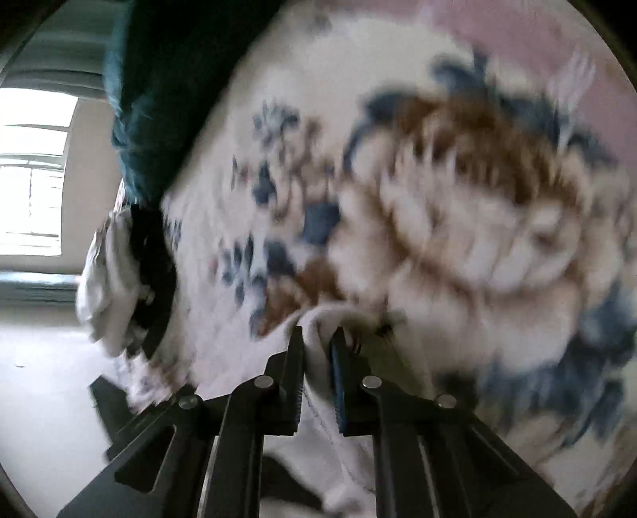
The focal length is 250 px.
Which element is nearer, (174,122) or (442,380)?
(442,380)

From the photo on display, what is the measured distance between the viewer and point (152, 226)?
1.487ft

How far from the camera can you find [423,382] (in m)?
0.140

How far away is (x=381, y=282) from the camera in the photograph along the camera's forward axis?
0.567 feet

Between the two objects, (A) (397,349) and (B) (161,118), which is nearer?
(A) (397,349)

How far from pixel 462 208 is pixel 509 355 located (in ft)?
0.332

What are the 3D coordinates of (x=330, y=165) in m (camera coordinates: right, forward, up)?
(0.012, 0.207, 0.093)

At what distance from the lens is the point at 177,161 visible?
1.307ft

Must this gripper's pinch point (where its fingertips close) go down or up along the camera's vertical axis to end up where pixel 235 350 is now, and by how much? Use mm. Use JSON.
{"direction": "down", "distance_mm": 60}

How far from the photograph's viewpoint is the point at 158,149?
34.6cm

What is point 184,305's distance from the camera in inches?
14.57

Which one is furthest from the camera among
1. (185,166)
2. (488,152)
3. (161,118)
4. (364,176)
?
(185,166)

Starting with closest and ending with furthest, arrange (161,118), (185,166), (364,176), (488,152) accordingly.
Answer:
(488,152) → (364,176) → (161,118) → (185,166)

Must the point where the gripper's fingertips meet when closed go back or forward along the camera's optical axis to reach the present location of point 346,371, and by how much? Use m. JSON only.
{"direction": "back", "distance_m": 0.040}

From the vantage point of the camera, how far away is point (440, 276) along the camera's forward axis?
14.7 cm

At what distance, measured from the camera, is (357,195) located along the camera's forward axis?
0.622 ft

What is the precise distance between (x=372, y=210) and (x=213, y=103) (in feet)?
1.343

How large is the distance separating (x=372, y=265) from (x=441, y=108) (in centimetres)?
13.8

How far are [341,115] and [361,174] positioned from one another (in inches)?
2.77

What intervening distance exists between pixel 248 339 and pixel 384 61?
1.064 feet

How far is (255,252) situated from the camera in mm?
258

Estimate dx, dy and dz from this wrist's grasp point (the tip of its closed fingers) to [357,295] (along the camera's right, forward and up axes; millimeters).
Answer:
(29, 54, 17)

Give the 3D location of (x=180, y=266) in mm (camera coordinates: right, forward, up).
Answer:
(-238, 380, 4)

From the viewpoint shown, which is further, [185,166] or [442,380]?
[185,166]

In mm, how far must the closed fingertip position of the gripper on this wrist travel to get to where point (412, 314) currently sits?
69

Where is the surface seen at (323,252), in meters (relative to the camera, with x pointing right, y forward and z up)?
(0.005, 0.206, 0.014)

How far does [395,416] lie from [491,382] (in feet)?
0.354
